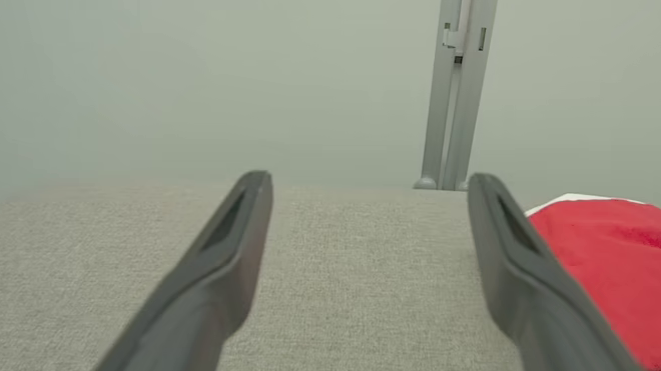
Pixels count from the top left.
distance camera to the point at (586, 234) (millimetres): 323
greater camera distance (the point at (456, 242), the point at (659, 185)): point at (659, 185)
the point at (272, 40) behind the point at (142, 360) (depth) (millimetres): 685
